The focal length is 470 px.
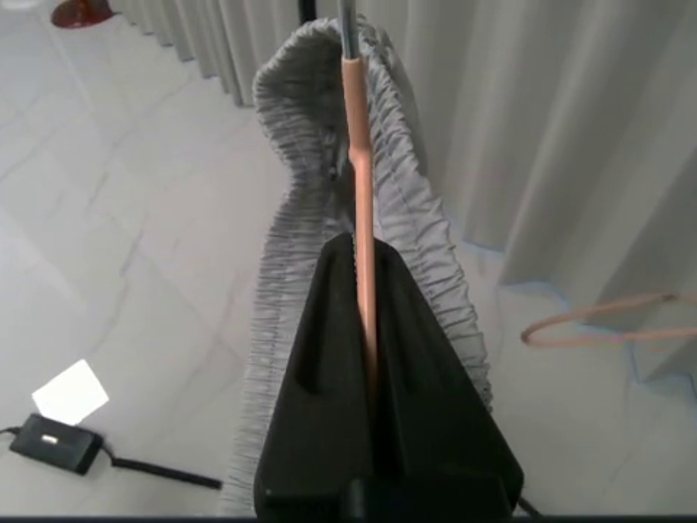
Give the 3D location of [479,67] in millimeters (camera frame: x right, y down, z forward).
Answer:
(315, -468, 1150)

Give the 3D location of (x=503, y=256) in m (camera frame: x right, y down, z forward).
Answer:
(0.467, -0.017, 1.459)

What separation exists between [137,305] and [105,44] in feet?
5.716

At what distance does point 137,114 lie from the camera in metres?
1.976

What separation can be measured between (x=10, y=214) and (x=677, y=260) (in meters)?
2.006

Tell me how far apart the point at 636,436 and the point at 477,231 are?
0.661 metres

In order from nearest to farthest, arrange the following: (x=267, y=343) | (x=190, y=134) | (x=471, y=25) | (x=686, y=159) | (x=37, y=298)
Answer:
(x=267, y=343)
(x=686, y=159)
(x=471, y=25)
(x=37, y=298)
(x=190, y=134)

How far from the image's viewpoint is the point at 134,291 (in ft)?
4.601

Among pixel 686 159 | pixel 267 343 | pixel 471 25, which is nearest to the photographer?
pixel 267 343

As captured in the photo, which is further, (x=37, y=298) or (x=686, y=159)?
(x=37, y=298)

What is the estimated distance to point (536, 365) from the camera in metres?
1.239

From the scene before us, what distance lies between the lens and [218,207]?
5.309ft

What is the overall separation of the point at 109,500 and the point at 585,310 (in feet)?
4.179

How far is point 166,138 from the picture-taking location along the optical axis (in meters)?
1.863

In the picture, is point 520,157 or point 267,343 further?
point 520,157

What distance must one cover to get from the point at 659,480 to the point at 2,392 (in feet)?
5.333

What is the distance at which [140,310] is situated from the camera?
1358mm

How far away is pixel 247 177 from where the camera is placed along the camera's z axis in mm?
1711

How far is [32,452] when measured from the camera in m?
1.073

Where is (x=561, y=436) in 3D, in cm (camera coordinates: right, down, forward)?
(49.8, 41.1, 113.0)

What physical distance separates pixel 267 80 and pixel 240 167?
1631mm

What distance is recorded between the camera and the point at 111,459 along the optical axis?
42.99 inches

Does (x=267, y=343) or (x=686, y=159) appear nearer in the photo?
(x=267, y=343)
